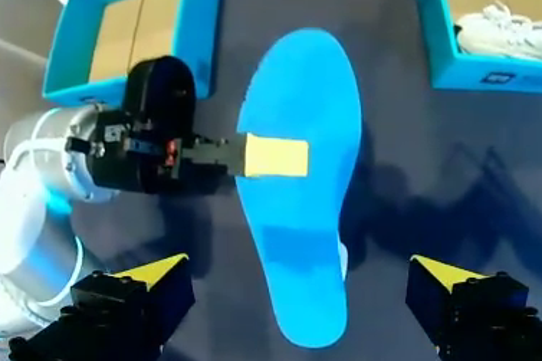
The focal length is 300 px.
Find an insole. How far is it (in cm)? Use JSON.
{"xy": [301, 98], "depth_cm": 21.1}
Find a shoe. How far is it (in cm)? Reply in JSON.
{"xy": [489, 33], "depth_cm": 41.3}
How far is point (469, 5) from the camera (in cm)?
49.0
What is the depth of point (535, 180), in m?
0.444
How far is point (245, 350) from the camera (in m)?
0.491
